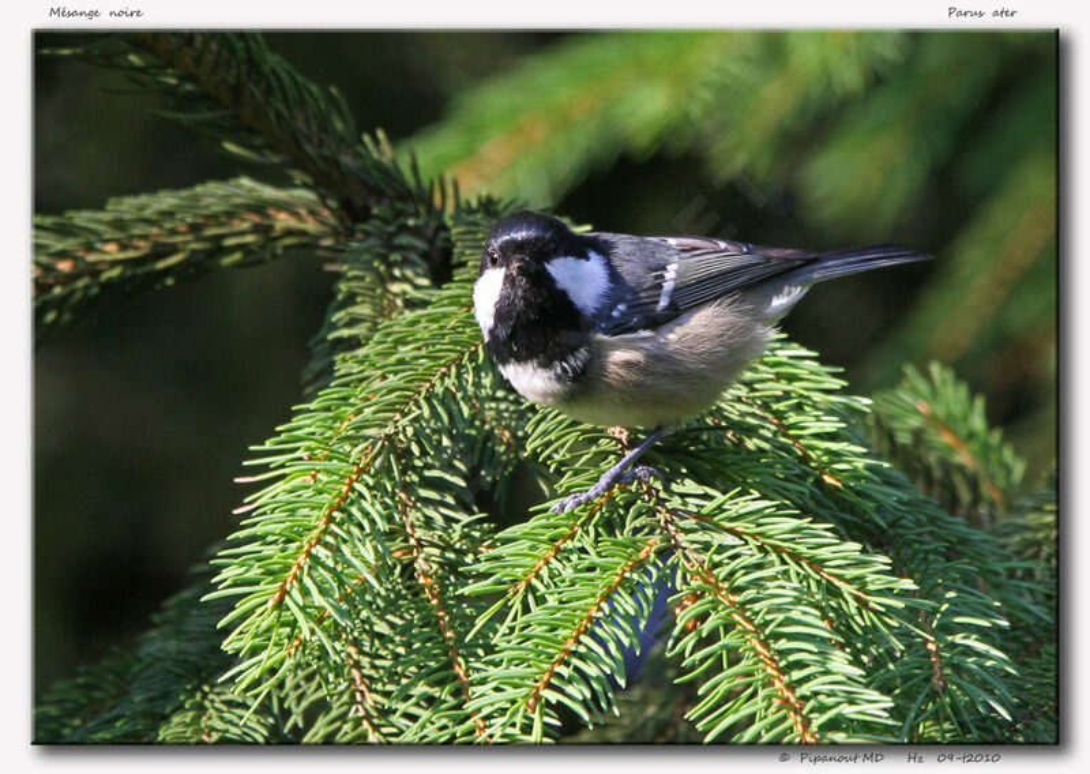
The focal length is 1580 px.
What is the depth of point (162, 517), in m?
0.516
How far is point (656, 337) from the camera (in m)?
0.351
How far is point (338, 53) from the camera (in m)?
0.519
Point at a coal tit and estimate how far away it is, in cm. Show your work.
Position in the image: (636, 318)
Edges: (485, 338), (927, 256)
Span in pixels = √((927 - 485)² + (338 - 256)²) = 450 px
Physical span ≈ 9.8 cm
Distance from the camera = focal length × physical span / span in pixels = 1580 × 9.8 / 450 = 34.4 cm
